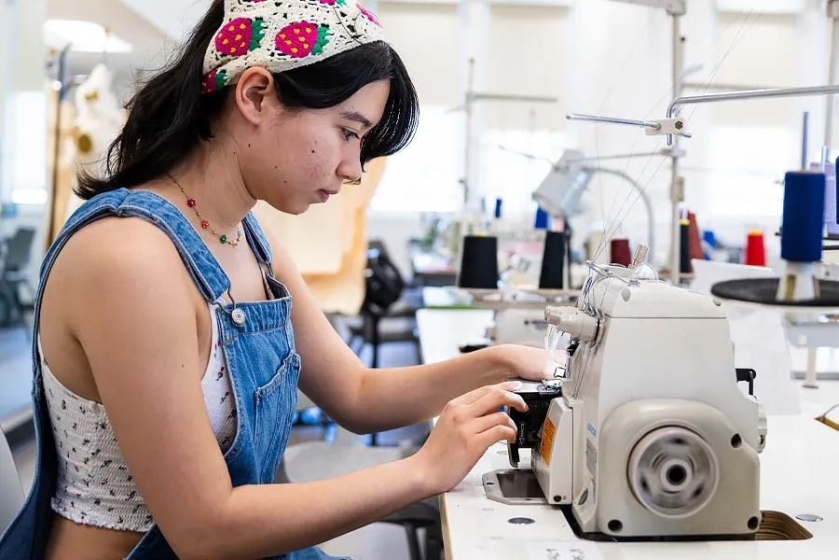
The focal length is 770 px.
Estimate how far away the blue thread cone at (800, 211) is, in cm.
84.7
